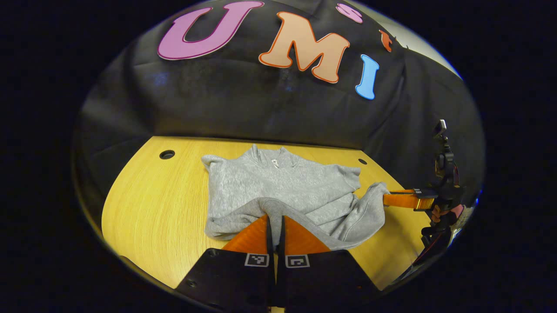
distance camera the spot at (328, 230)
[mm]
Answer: about 226 mm
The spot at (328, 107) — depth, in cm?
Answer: about 49.4 cm
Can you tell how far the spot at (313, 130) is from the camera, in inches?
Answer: about 21.3 in
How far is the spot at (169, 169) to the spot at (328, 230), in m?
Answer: about 0.401 m
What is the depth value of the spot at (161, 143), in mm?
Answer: about 351 mm
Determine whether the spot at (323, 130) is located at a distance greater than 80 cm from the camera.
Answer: no
